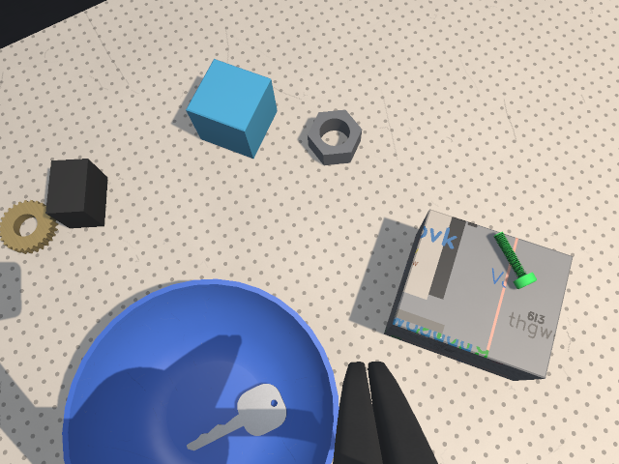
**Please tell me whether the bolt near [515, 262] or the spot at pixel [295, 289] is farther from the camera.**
the spot at pixel [295, 289]

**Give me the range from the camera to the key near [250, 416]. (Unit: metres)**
0.299 metres

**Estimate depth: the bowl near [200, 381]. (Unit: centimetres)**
31.1 centimetres

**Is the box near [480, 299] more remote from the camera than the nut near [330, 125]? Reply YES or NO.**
NO

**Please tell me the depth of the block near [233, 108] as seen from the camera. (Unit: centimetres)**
32.4 centimetres

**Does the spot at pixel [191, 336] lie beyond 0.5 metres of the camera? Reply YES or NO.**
NO

